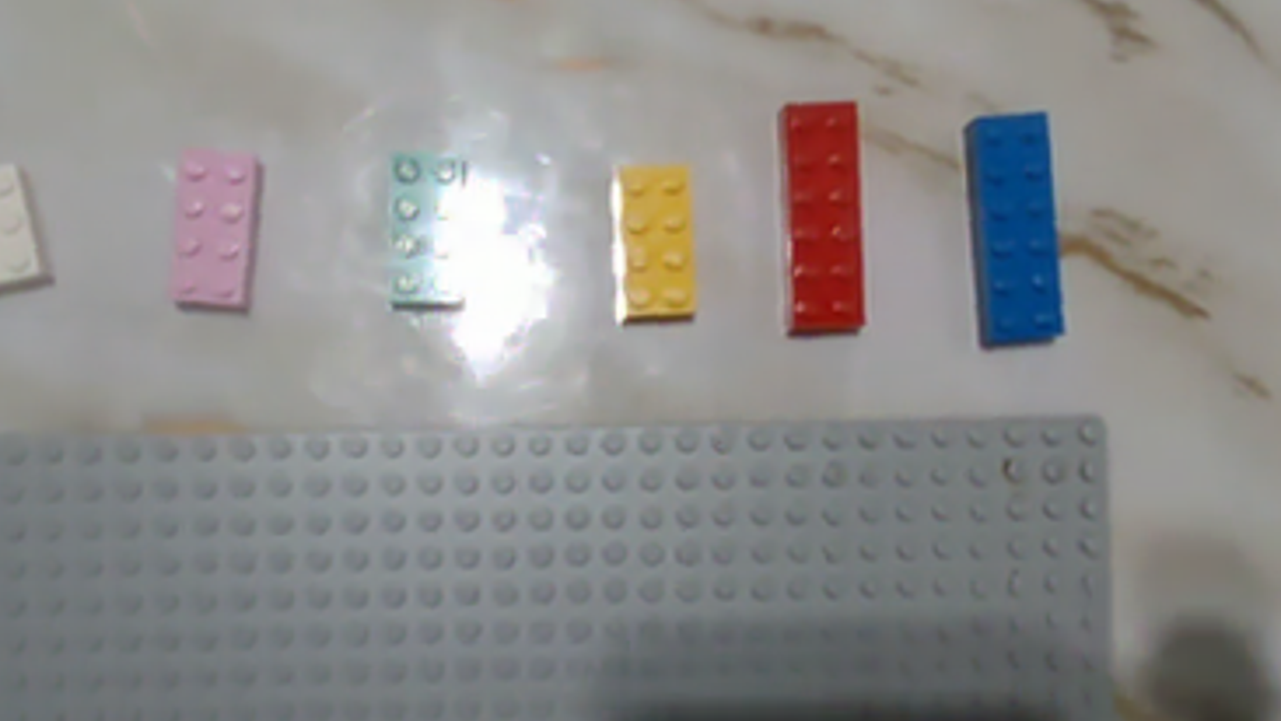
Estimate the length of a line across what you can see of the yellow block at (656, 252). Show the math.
Actual size ≈ 3.2 cm
Endpoints: (656, 166), (656, 316)
Apparent size = 316 − 166 = 150 px
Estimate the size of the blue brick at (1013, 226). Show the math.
Actual size ≈ 4.8 cm
Endpoints: (1005, 118), (1022, 342)
Apparent size = √((1022 − 1005)² + (342 − 118)²) = 225 px
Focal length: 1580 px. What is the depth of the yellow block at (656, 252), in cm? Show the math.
Distance = focal length × actual size ÷ apparent size = 1580 × 3.2 ÷ 150 = 33.7 cm
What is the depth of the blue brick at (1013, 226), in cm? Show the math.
Distance = focal length × actual size ÷ apparent size = 1580 × 4.8 ÷ 225 = 33.7 cm
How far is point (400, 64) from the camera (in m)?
0.345
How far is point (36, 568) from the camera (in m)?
0.336
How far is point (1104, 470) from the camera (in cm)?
34.4
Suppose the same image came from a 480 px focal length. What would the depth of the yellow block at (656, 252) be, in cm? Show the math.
Distance = focal length × actual size ÷ apparent size = 480 × 3.2 ÷ 150 = 10.2 cm
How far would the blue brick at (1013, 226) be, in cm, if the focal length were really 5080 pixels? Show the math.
Distance = focal length × actual size ÷ apparent size = 5080 × 4.8 ÷ 225 = 108.4 cm
